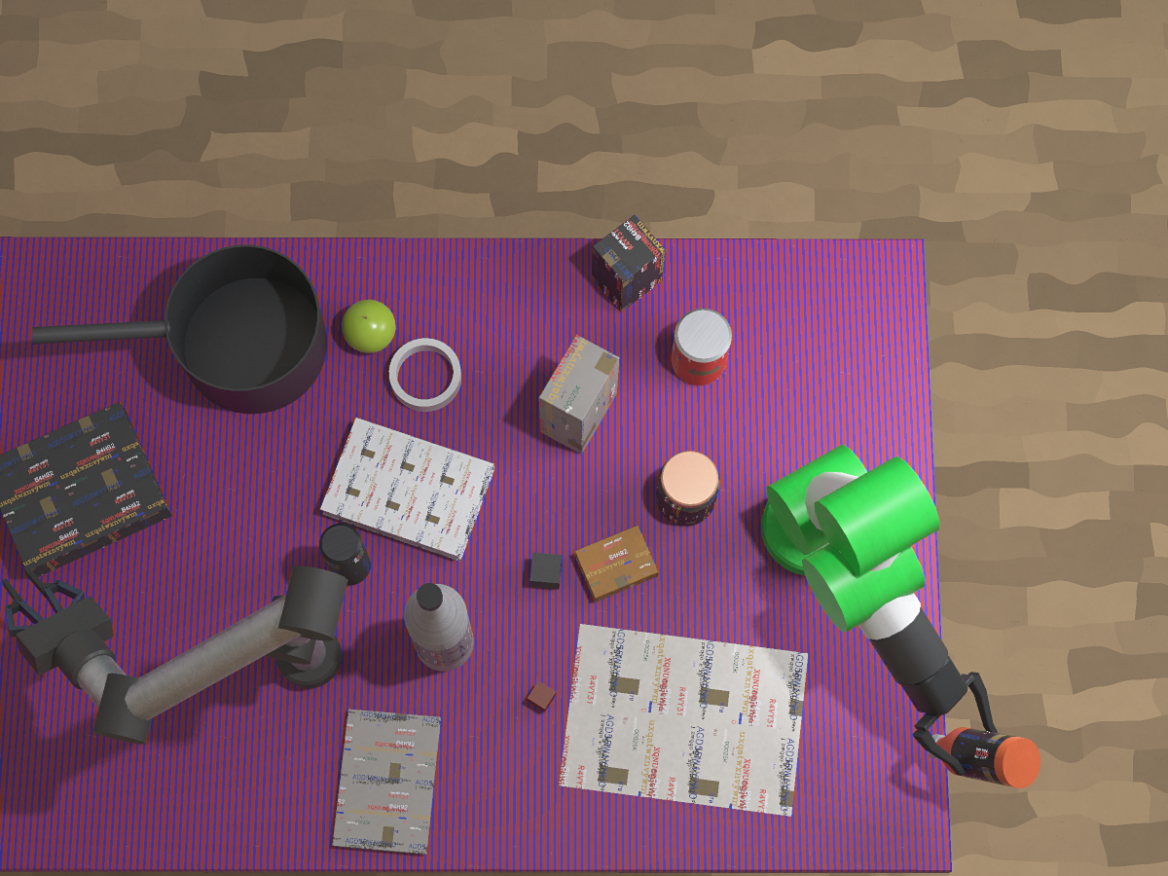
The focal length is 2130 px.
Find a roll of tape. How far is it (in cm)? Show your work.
Position in the image: (413, 349)
Edges: (425, 339), (425, 411)
Size in the image = 411 - 339 = 72 px
Physical size ≈ 10.0 cm
Depth = focal length * physical size / size in the image = 2130 * 10.0 / 72 = 295.8 cm
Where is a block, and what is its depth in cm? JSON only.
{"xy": [541, 696], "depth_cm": 270.9}
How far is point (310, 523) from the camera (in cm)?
279.6
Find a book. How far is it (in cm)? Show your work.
Position in the image: (386, 782)
Edges: (379, 850), (393, 713)
Size in the image = sqrt((393 - 379)^2 + (850 - 713)^2) = 138 px
Physical size ≈ 17.2 cm
Depth = focal length * physical size / size in the image = 2130 * 17.2 / 138 = 265.5 cm
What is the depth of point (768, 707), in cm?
273.3
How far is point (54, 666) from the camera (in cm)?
252.7
